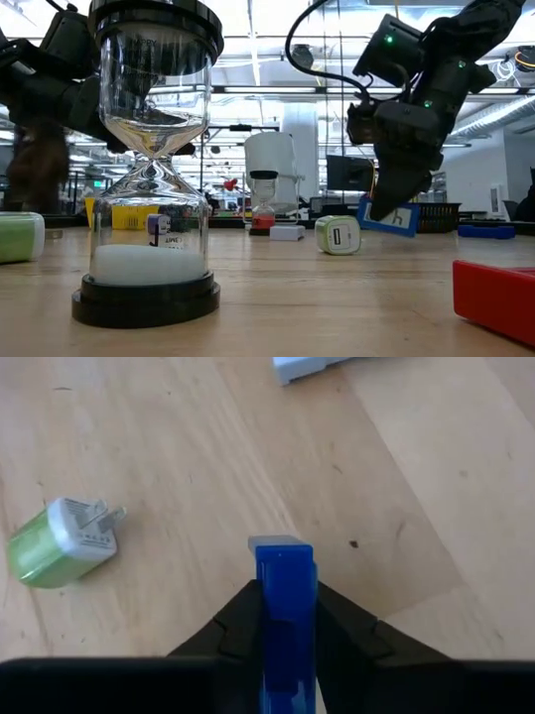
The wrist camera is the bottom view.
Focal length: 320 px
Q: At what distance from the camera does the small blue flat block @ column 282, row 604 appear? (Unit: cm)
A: about 9.3 cm
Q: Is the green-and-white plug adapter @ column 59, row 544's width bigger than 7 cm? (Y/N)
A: N
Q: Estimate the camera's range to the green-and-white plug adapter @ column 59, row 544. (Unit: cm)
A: about 13.7 cm
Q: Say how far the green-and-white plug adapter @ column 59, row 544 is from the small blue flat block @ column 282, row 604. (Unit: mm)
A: about 102 mm
